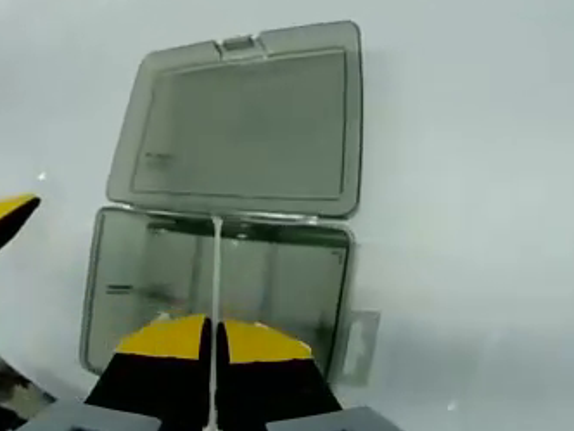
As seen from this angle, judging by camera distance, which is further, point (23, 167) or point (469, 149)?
point (23, 167)

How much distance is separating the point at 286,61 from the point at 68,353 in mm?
300

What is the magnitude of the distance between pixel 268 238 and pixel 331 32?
130mm

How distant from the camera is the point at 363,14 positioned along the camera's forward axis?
225mm

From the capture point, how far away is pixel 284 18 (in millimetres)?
244

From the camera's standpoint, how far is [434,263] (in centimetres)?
19.6

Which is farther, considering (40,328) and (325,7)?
(40,328)

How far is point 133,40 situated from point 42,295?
264 mm

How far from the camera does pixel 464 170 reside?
0.20 metres

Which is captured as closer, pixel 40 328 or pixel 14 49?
pixel 40 328

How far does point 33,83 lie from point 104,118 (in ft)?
0.55

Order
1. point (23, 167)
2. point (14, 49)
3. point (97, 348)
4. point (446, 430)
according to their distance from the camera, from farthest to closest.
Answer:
point (14, 49) > point (23, 167) > point (97, 348) > point (446, 430)

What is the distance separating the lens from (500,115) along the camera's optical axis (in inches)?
7.48

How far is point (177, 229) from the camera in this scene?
9.84 inches

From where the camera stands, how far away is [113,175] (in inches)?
8.96

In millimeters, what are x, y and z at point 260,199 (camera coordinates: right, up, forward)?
(-15, 8, 200)

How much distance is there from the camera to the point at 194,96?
0.758 feet

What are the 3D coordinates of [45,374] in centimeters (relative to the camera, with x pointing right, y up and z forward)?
(-22.1, -16.8, 27.8)

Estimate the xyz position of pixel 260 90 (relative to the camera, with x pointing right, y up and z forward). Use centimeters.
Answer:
(-1.5, 7.6, 21.6)

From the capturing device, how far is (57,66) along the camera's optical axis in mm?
332

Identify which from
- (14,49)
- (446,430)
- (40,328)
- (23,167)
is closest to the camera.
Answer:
(446,430)

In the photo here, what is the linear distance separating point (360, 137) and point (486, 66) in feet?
0.34

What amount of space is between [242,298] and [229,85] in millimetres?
137
